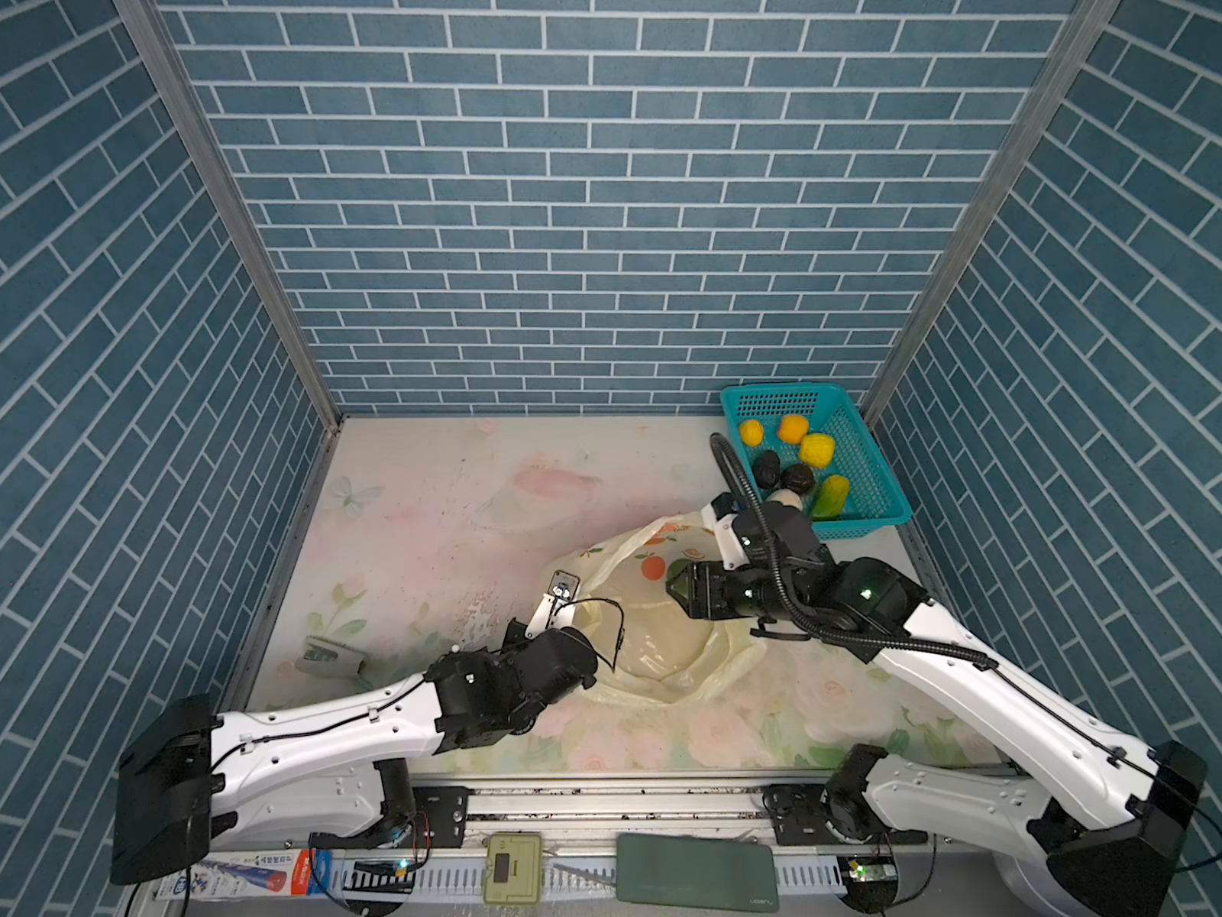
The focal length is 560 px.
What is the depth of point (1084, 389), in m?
0.740
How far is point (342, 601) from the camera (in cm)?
96.2
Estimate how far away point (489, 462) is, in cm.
116.5
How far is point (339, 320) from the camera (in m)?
1.090
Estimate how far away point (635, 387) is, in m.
1.223
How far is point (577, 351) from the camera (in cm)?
114.8
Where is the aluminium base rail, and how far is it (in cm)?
(577, 819), 76.8 cm
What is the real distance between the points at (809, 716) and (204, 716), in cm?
77.7
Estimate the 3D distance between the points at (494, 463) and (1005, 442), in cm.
88.7
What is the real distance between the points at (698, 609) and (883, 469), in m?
0.576
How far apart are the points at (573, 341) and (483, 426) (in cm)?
27.8
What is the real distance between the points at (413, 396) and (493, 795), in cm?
80.6
